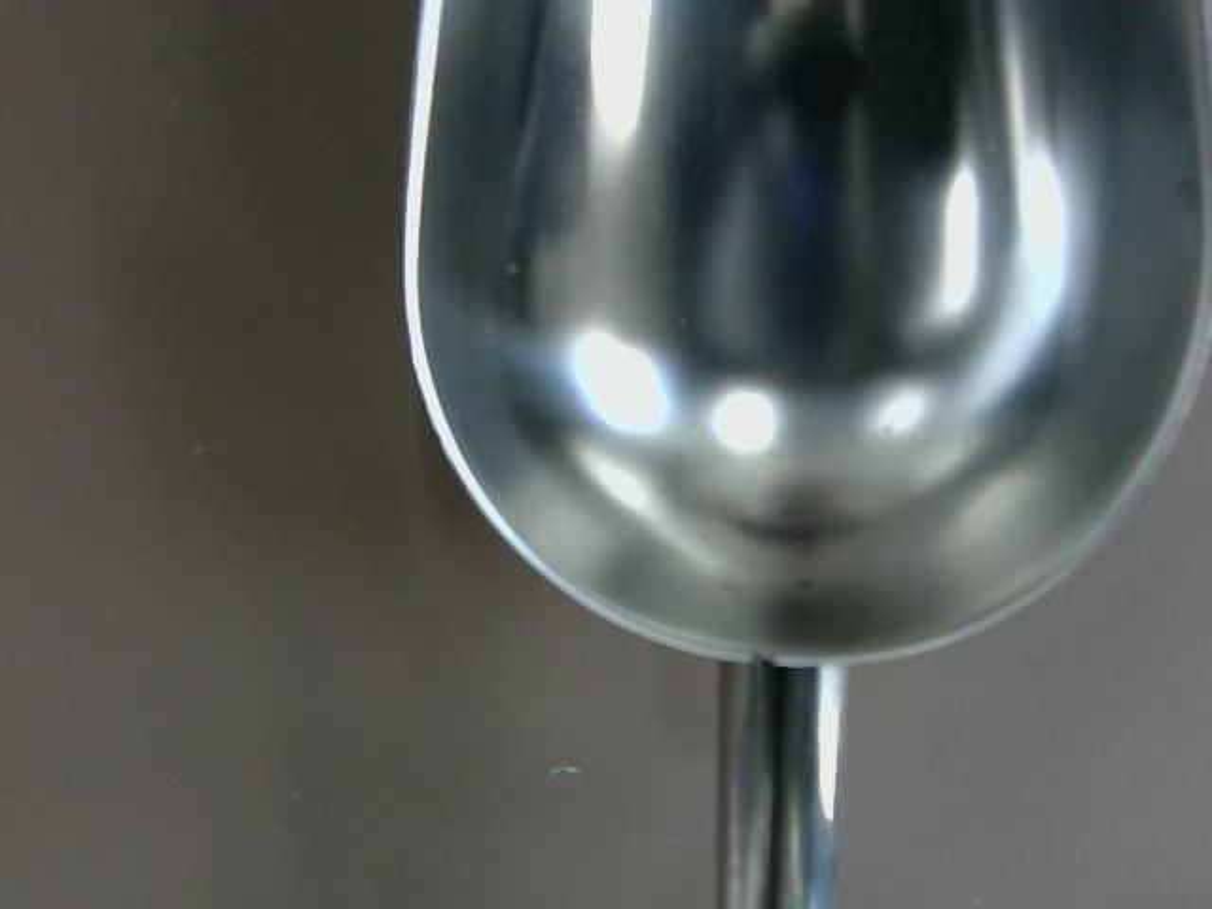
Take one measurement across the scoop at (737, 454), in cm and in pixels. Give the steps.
Physical size ~ 11.1 cm
Edges: (449, 454), (1161, 454)
Size in pixels = 1161 - 449 = 712 px
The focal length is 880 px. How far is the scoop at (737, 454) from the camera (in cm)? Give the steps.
Distance from the camera = focal length * physical size / size in pixels = 880 * 11.1 / 712 = 13.7 cm
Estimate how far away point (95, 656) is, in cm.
18.0
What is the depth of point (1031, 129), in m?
0.13
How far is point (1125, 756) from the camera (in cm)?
17.9
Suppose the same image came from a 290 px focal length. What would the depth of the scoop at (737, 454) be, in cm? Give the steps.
Distance from the camera = focal length * physical size / size in pixels = 290 * 11.1 / 712 = 4.5 cm
